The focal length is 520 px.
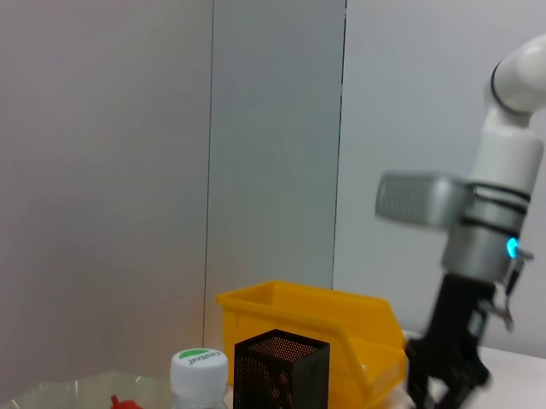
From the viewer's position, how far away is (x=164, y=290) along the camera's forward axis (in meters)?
0.676

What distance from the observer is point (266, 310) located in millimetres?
641

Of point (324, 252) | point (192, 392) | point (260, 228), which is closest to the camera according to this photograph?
point (192, 392)

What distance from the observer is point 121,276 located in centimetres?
61.6

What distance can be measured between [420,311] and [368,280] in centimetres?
11.4

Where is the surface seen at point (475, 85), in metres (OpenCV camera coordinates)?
(0.372, -0.217, 0.936)

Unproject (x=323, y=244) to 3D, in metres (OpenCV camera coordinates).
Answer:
(0.113, 0.075, 1.042)

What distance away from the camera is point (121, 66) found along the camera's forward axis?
0.591 meters

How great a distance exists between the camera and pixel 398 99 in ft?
3.296

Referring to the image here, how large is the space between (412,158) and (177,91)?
514mm

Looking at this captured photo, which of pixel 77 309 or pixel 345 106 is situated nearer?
pixel 77 309

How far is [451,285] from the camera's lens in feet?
1.547

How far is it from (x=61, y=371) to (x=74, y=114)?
27.4 cm

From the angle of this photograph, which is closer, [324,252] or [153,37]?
[153,37]

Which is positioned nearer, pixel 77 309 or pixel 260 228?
pixel 77 309

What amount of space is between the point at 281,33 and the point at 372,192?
366mm

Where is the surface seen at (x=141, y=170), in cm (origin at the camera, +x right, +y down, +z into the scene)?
(-15.2, -4.3, 62.7)

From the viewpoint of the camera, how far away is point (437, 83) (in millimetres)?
969

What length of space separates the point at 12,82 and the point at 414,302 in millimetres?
790

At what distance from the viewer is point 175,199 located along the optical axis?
67.9cm

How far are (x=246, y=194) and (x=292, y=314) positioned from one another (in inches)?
9.74

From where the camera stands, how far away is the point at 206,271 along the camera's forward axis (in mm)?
742

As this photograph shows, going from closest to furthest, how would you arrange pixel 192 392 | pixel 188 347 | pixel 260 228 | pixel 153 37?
pixel 192 392 < pixel 153 37 < pixel 188 347 < pixel 260 228
